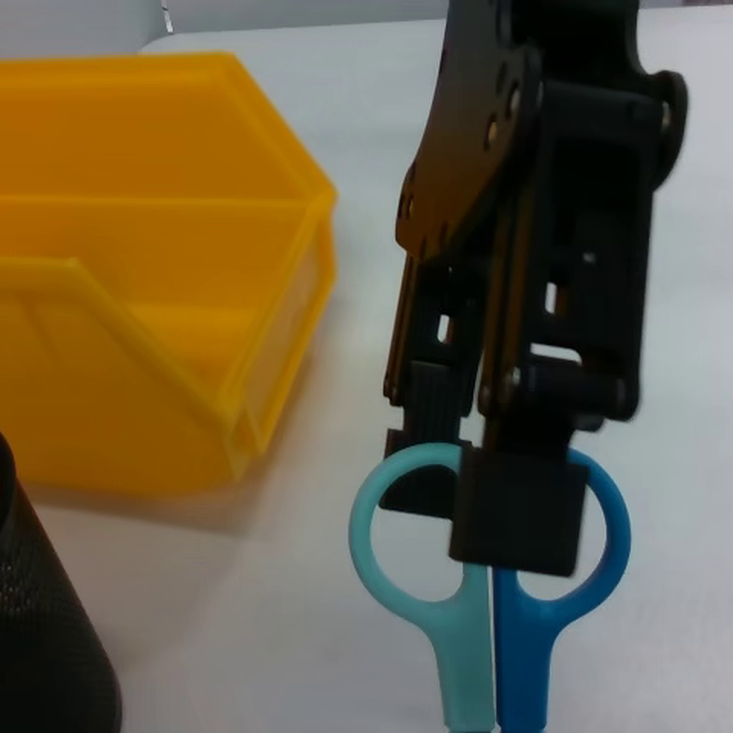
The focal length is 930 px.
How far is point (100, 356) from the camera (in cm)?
28.9
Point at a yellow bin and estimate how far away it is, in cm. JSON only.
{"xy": [90, 199], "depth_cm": 41.1}
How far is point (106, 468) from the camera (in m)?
0.340
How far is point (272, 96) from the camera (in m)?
0.607
